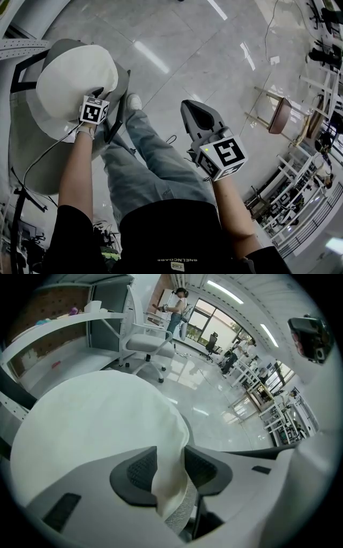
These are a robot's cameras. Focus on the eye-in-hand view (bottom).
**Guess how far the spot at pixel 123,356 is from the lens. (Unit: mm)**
About 860 millimetres

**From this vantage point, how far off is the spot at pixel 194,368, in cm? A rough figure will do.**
About 167 centimetres

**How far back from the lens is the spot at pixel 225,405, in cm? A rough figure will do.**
About 120 centimetres

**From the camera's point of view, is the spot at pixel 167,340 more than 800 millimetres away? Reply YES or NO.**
NO

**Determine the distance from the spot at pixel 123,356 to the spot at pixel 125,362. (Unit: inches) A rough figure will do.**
About 3 inches

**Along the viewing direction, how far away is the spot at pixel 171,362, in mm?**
About 1396 millimetres

